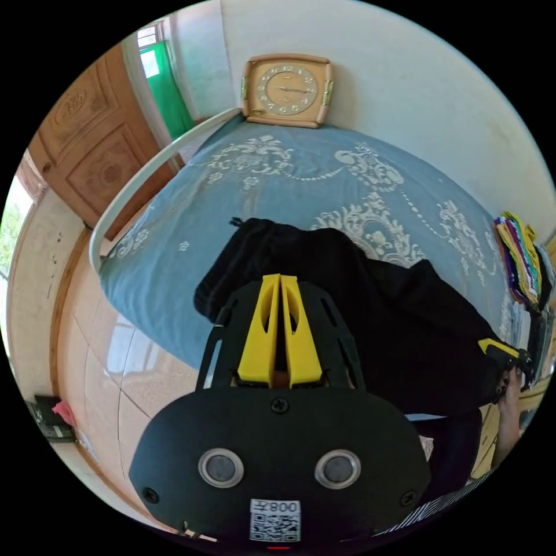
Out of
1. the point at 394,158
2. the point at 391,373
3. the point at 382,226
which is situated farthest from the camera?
the point at 394,158

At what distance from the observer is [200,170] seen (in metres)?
0.389

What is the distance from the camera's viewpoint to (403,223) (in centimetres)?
31.0

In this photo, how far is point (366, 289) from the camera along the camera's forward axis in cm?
21.3

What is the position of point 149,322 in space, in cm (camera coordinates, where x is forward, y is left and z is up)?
(25.4, 25.8, -7.5)

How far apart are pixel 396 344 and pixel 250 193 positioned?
1.349ft

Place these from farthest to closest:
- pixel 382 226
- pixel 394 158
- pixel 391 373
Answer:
pixel 394 158 → pixel 382 226 → pixel 391 373

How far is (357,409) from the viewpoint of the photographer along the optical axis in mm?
44

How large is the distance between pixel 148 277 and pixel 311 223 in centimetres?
36.0

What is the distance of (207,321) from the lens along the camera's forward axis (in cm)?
24.6

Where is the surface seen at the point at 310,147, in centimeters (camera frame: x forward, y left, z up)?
(41.5, -9.6, 43.9)

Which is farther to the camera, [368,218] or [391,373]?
[368,218]

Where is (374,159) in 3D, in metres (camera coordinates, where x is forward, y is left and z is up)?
(0.403, -0.321, 0.423)

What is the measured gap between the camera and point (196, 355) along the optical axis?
0.767 feet

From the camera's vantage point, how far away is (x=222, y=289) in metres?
0.197

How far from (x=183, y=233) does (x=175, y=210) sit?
9.8 centimetres

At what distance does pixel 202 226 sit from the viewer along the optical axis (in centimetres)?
31.3

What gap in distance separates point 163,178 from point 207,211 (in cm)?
155.3

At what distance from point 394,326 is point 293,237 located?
20.0 centimetres

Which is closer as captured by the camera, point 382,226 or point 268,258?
point 268,258

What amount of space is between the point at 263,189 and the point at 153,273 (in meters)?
0.308

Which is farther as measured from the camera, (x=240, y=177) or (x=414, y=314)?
(x=240, y=177)

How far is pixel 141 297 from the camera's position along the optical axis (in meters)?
0.268
